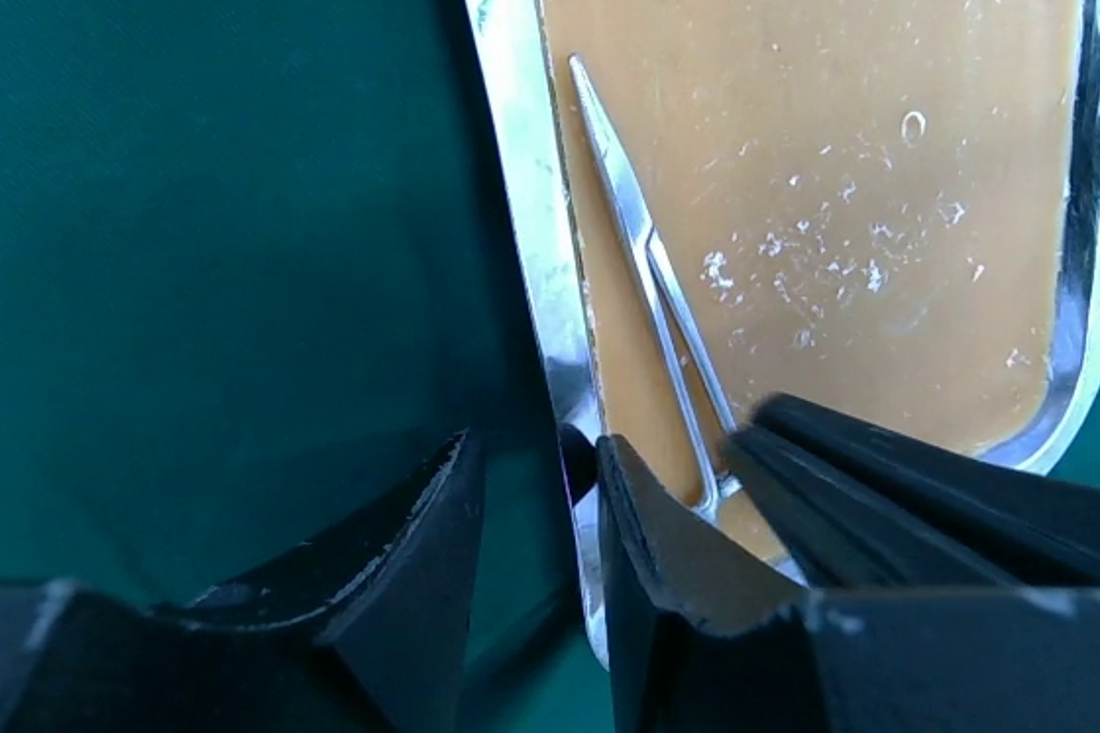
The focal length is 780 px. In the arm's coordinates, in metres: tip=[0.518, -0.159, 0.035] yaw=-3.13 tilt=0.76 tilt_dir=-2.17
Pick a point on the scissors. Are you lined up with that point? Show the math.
Scissors: pixel (635, 225)
Spot straight below the gripper: (517, 429)
Error right in the picture: about 0.022 m
Error up in the picture: about 0.042 m
Picture right, in the arm's axes = (cos(yaw), sin(yaw)) = (cos(-3.13), sin(-3.13)) = (-1.000, -0.012)
Picture up, in the arm's axes = (-sin(yaw), cos(yaw)) = (0.012, -1.000)
Move = error right * picture right + error up * picture up = 0.022 * (-1.000, -0.012) + 0.042 * (0.012, -1.000) = (-0.021, -0.042) m
Goal = tip + move = (0.518, -0.159) + (-0.021, -0.042) = (0.497, -0.201) m
Length of the move = sqrt((-0.021)^2 + (-0.042)^2) = 0.047 m
Lined up (within 0.02 m)? 0.047 >= 0.02, so no
